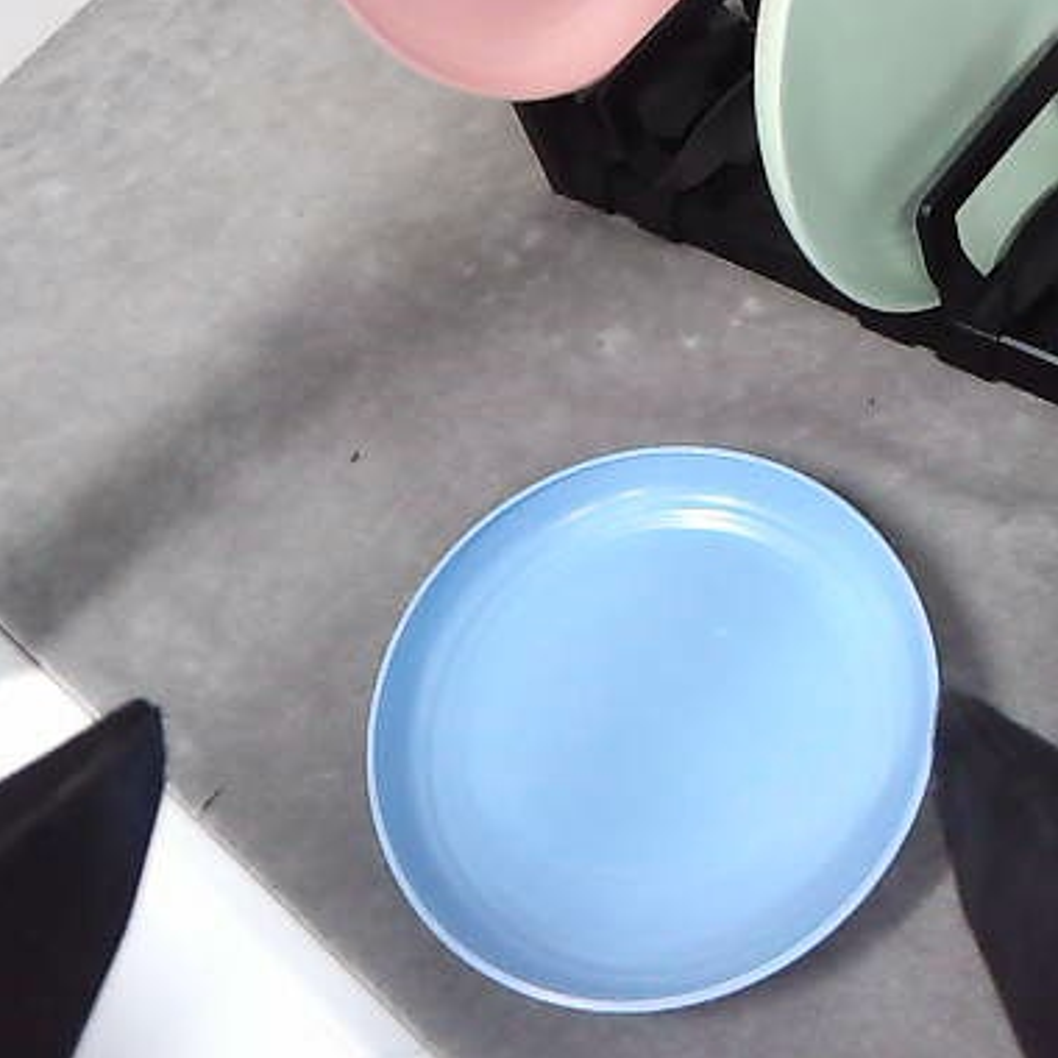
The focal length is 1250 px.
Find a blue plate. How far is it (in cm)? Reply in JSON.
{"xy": [652, 705], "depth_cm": 44.0}
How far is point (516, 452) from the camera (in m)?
0.536
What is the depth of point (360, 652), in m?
0.506
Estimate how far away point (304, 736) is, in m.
0.493
